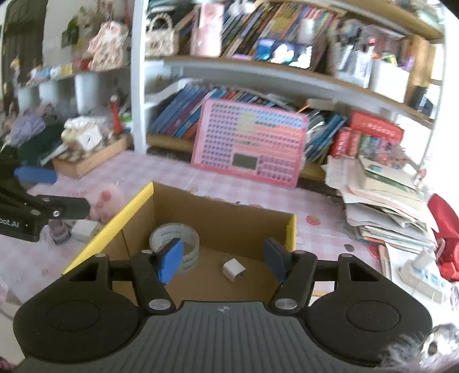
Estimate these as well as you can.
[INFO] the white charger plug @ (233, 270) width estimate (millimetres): 32
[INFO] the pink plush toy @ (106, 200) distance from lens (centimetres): 38
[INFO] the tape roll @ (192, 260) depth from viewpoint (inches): 13
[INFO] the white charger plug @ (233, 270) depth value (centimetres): 32
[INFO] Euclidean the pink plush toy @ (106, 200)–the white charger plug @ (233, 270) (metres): 0.28
